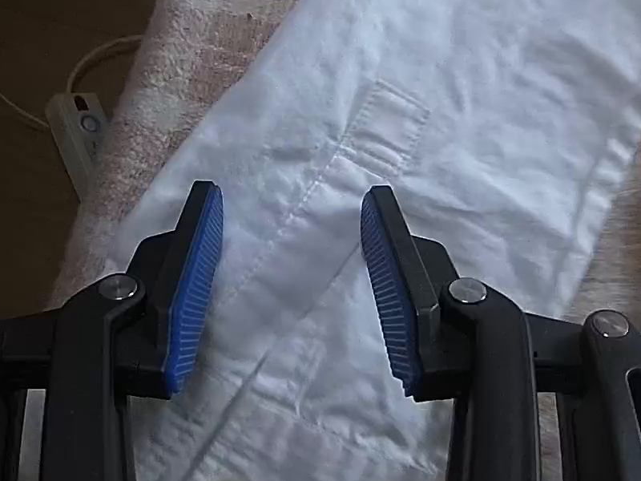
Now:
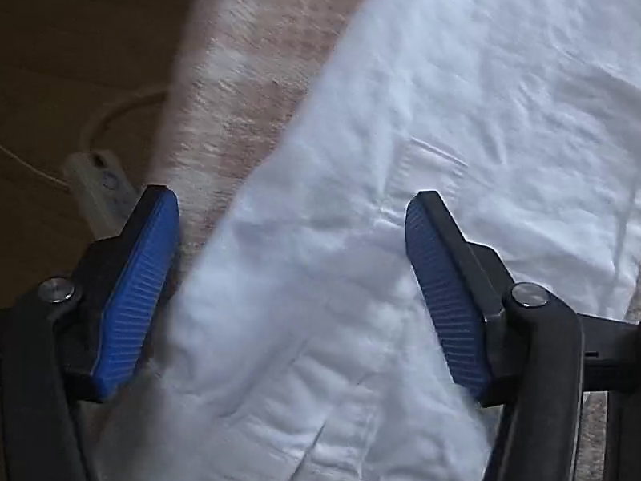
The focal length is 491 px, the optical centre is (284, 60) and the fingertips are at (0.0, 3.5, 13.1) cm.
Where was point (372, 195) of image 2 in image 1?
[333, 131]
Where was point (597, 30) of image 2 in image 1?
[574, 0]
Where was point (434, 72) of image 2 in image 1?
[406, 19]
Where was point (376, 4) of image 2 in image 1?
out of view
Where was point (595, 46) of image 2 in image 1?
[570, 14]
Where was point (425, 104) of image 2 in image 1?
[394, 49]
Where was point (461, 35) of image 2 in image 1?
out of view
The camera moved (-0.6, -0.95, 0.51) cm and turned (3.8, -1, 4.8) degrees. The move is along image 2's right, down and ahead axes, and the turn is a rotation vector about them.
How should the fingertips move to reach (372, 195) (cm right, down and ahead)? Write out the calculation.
In image 1: (333, 131)
Lens distortion: too large to triangulate
Depth by eye ≈ 12.4 cm
Right of the camera = (x − centre x) × depth ÷ focal length = (372 − 284) × 12.4 ÷ 491 = 2.2 cm
Down from the camera = (y − centre y) × depth ÷ focal length = (195 − 60) × 12.4 ÷ 491 = 3.4 cm
Offset = (right, down, depth) − fingertips = (2.2, 3.4, 12.4) − (0.0, 3.5, 13.1) = (2.2, -0.1, -0.7) cm
Would closing now pinch that exact spot? maybe
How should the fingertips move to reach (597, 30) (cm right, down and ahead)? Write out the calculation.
In image 1: (574, 0)
Lens distortion: too large to triangulate
Depth by eye ≈ 14.5 cm
Right of the camera ≈ 10.8 cm
Down from the camera ≈ -1.0 cm
Offset = (right, down, depth) − fingertips = (10.8, -1.0, 14.5) − (0.0, 3.5, 13.1) = (10.8, -4.5, 1.4) cm
Would closing now pinch that exact spot? no
